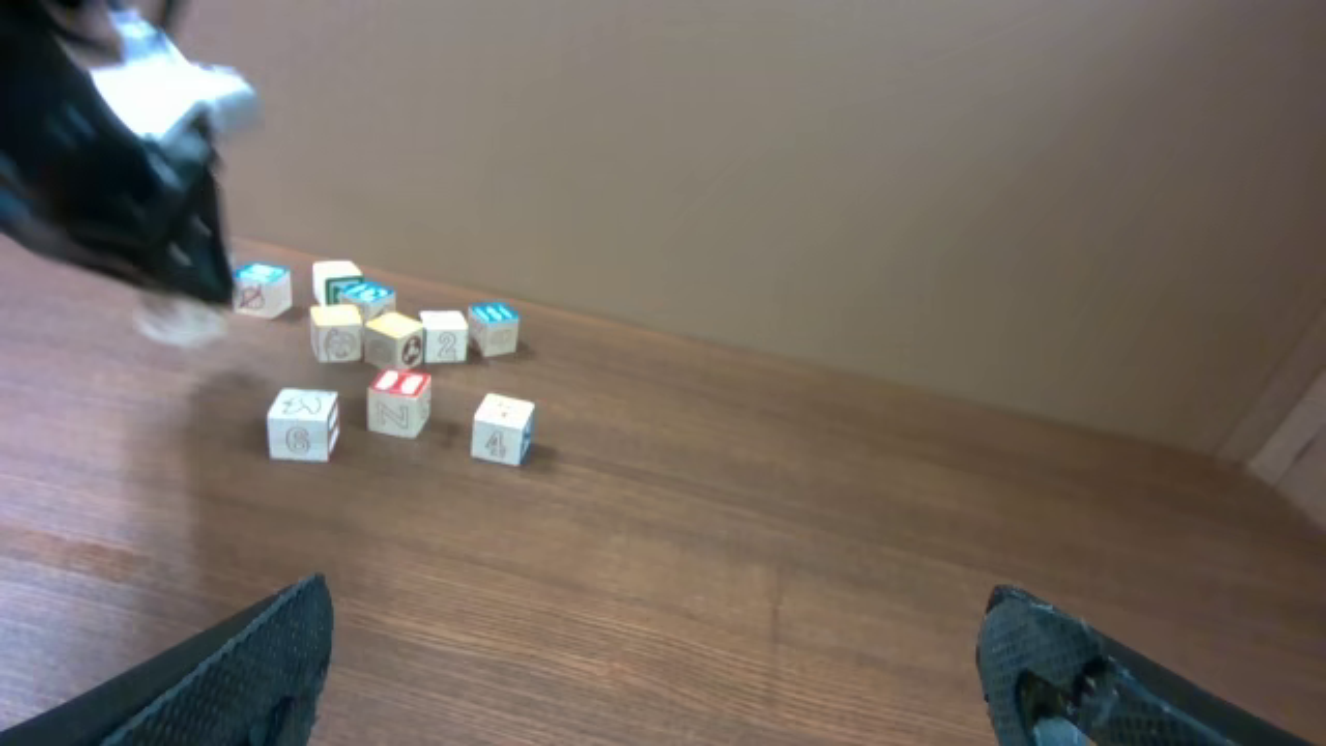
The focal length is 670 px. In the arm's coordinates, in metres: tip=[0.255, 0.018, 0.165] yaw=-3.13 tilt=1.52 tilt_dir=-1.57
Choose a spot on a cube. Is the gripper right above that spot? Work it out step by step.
Cube: at (301, 415)
Going straight down, the gripper lands: below the image
Gap right in the image ≈ -0.167 m
Gap up in the image ≈ 0.241 m
Image right, in the arm's axes = (cos(yaw), sin(yaw)) = (cos(-3.13), sin(-3.13)) = (-1.000, -0.012)
Image up, in the arm's axes = (-sin(yaw), cos(yaw)) = (0.012, -1.000)
Move = gap right * image right + gap up * image up = -0.167 * (-1.000, -0.012) + 0.241 * (0.012, -1.000) = (0.170, -0.239) m
Target = tip + move = (0.255, 0.018) + (0.170, -0.239) = (0.425, -0.221) m
Distance to move = sqrt(0.170^2 + (-0.239)^2) = 0.293 m
Lined up (within 0.02 m)? 0.293 >= 0.02, so no
